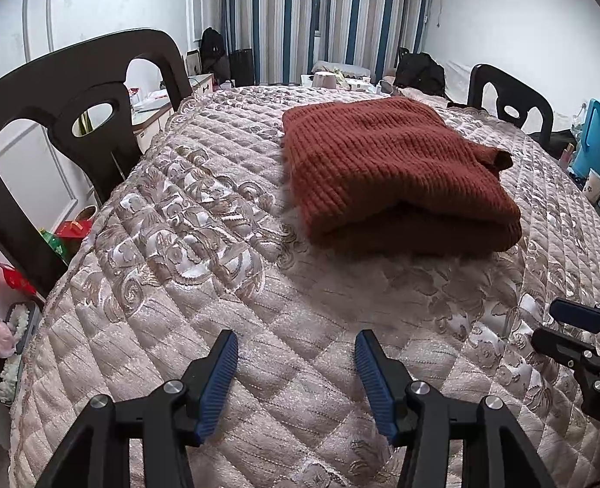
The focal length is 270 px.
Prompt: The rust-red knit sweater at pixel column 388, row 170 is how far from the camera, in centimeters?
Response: About 13.3cm.

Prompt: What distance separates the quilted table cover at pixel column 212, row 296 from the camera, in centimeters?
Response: About 14.0cm.

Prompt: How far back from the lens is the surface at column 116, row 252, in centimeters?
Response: About 15.6cm.

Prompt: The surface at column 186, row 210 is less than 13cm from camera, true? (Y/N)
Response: N.

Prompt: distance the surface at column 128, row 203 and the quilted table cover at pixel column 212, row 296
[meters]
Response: About 0.133m.

